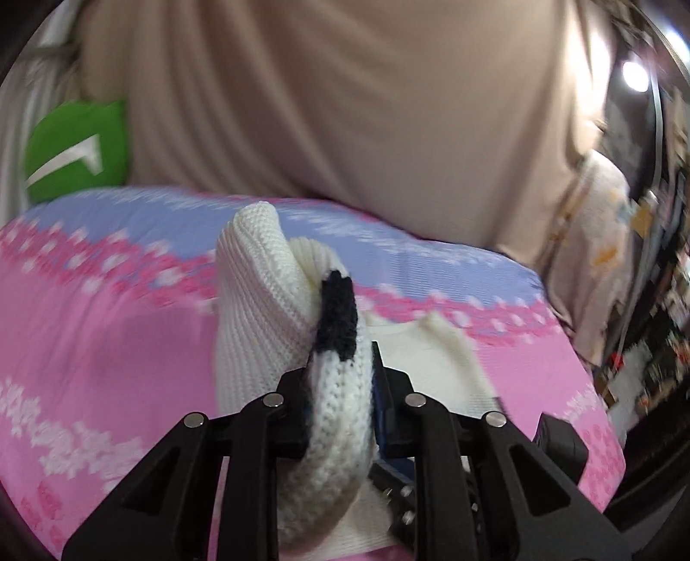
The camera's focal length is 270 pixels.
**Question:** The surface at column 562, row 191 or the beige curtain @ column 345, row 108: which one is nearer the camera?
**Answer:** the beige curtain @ column 345, row 108

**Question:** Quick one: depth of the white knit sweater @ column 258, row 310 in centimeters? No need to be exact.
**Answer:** 13 cm

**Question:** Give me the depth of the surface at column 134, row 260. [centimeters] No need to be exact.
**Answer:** 30 cm

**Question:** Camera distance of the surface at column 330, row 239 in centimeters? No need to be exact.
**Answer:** 49 cm

